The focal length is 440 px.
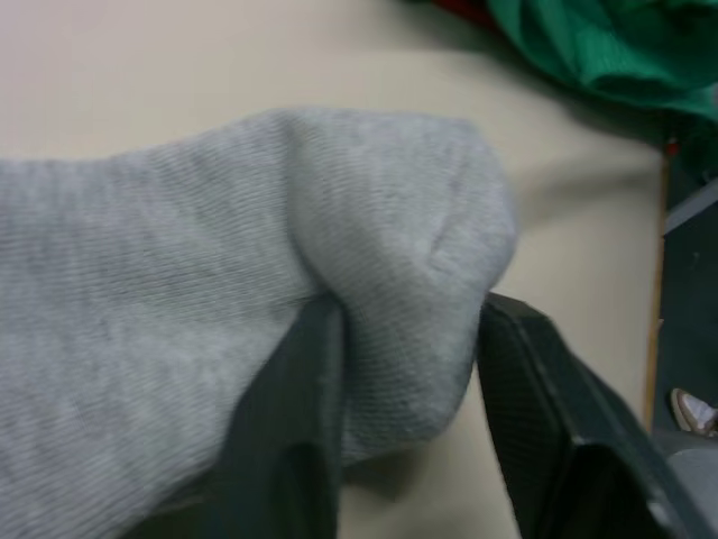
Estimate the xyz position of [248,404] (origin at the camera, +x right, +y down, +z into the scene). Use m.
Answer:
(-0.015, 0.019, 0.062)

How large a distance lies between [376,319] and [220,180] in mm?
49

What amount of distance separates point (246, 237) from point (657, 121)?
0.230 metres

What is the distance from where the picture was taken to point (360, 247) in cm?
8.3

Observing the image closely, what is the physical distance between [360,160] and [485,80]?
132mm

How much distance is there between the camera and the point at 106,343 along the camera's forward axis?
80mm

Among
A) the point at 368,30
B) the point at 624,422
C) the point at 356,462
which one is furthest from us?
the point at 368,30

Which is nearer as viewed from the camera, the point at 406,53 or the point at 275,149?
the point at 275,149

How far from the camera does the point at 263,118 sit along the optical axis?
10.3cm

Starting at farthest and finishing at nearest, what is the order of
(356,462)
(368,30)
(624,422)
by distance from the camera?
(368,30), (356,462), (624,422)

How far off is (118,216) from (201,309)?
26 millimetres

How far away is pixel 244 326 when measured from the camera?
3.64 inches

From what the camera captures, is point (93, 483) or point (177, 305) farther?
point (177, 305)

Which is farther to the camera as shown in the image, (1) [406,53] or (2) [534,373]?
(1) [406,53]

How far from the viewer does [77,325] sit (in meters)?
0.082

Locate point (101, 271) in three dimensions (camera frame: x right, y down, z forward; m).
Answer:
(-0.051, 0.001, 0.087)

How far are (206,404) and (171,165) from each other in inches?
2.13

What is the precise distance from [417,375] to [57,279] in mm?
70

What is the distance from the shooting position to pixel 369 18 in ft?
0.620

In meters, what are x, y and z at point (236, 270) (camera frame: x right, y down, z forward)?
(-0.026, 0.001, 0.096)

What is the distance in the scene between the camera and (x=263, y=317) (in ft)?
0.307

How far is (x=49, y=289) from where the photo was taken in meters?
0.083

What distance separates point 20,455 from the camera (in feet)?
0.208
